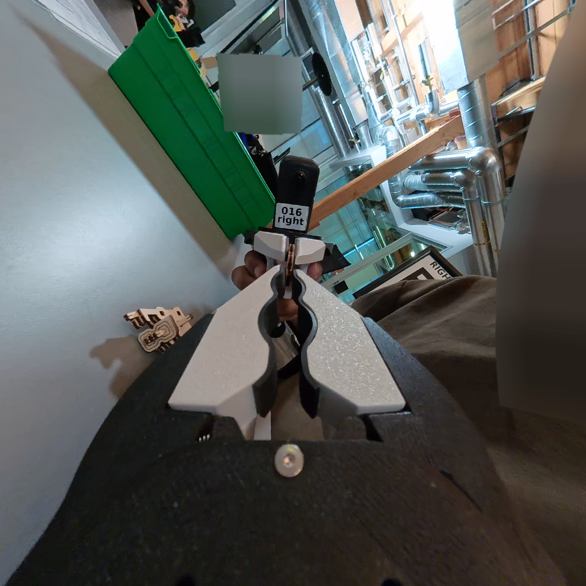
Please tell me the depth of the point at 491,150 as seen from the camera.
around 205 cm

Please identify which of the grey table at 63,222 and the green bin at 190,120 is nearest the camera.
the grey table

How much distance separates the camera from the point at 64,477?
around 9 cm

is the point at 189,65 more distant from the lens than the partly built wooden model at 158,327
yep

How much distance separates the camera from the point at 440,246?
around 328 cm

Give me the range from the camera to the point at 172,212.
around 28 cm

